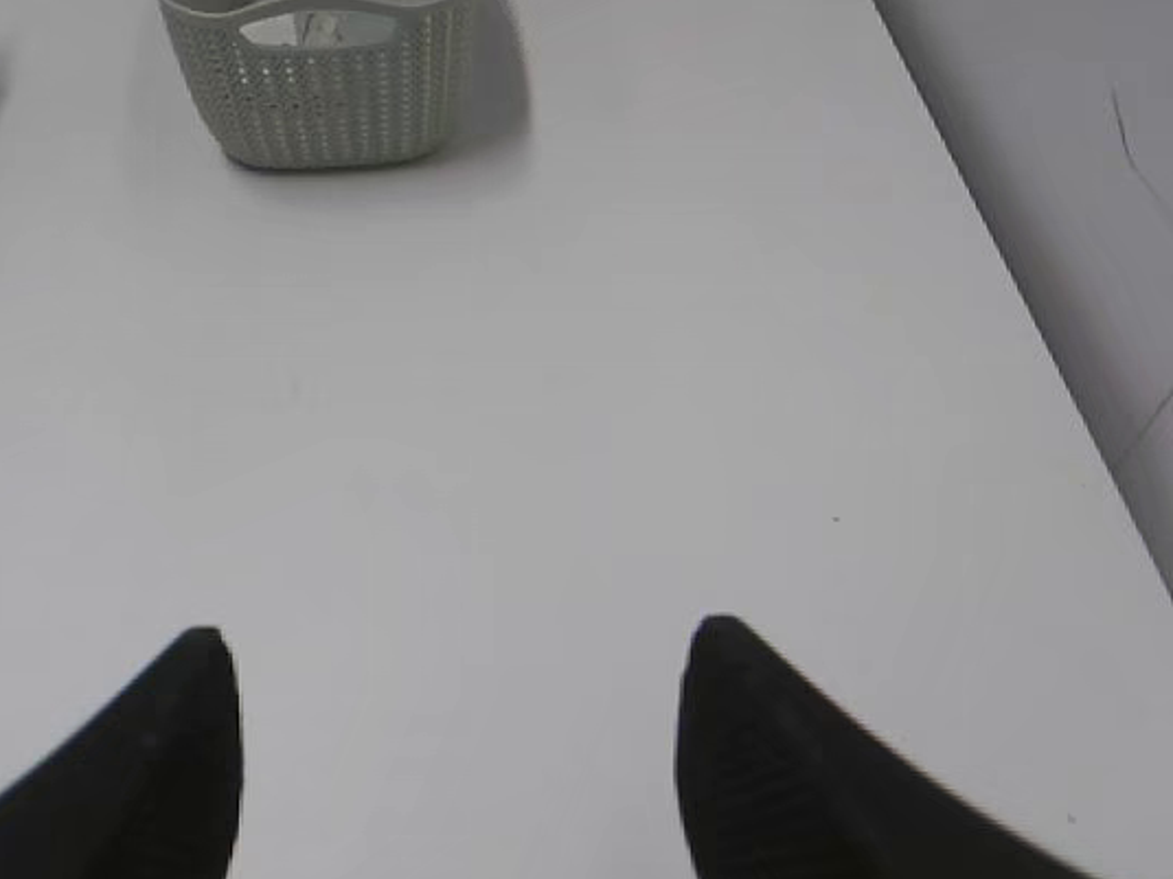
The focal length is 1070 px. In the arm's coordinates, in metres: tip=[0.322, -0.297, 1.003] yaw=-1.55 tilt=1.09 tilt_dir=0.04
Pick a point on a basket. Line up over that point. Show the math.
Basket: pixel (329, 77)
Spot straight below the gripper: below the image
Error right in the image ≈ -0.060 m
Error up in the image ≈ 0.390 m
Image right, in the arm's axes = (cos(yaw), sin(yaw)) = (cos(-1.55), sin(-1.55)) = (0.021, -1.000)
Image up, in the arm's axes = (-sin(yaw), cos(yaw)) = (1.000, 0.021)
Move = error right · image right + error up · image up = -0.060 · (0.021, -1.000) + 0.390 · (1.000, 0.021) = (0.389, 0.068) m
Target = tip + move = (0.322, -0.297) + (0.389, 0.068) = (0.711, -0.229) m
Distance to move = √(0.389² + 0.068²) = 0.395 m
Lined up to begin with (within 0.02 m)? 0.395 ≥ 0.02, so no
